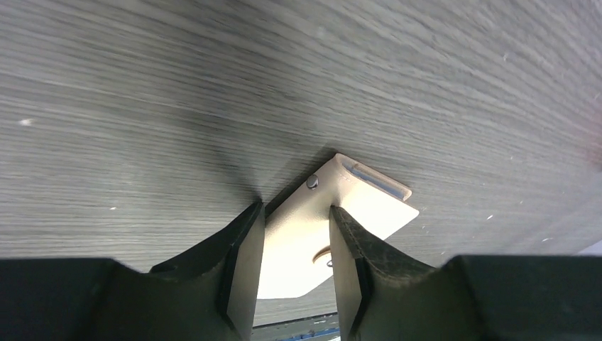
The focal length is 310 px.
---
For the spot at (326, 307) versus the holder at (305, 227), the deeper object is the spot at (326, 307).
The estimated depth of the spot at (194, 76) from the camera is 0.091 m.
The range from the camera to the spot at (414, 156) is 0.160 m.
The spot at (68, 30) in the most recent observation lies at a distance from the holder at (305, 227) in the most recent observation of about 0.122 m.
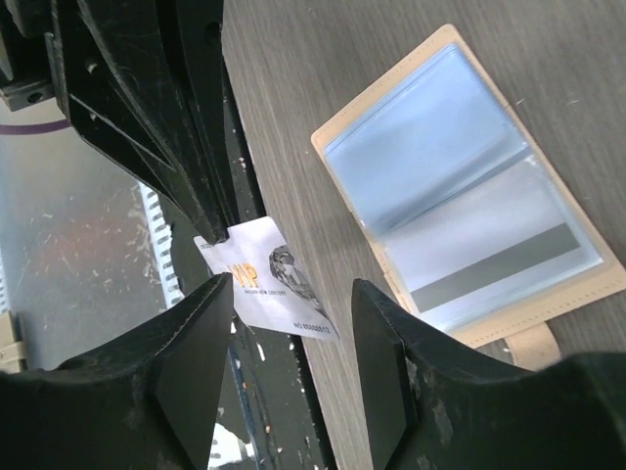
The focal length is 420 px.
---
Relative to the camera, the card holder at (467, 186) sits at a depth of 0.225 m.
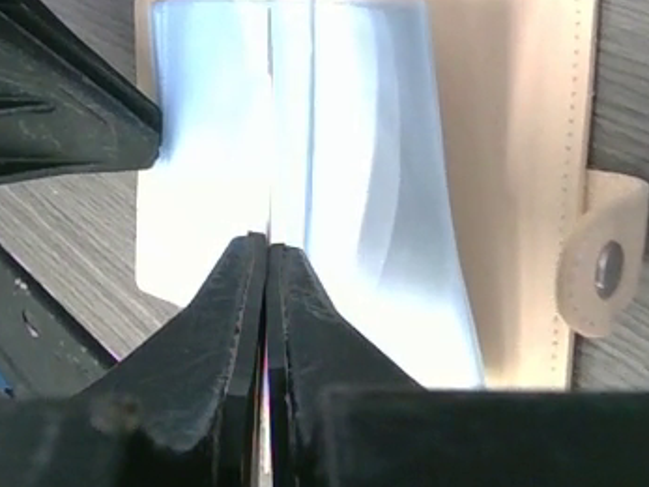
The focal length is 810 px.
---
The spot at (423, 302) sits 0.205 m from the camera.
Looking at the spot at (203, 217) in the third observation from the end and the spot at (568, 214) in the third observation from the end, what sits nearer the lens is the spot at (203, 217) in the third observation from the end.
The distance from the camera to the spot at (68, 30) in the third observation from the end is 0.072 m.
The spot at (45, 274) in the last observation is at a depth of 0.345 m.
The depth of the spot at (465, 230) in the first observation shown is 0.277 m.
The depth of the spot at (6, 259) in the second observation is 0.564 m.
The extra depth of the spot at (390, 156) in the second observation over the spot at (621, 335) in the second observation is 0.052 m.
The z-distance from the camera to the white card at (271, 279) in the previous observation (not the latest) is 0.174 m.
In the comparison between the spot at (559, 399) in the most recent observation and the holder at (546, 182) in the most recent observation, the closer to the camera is the spot at (559, 399) in the most recent observation.
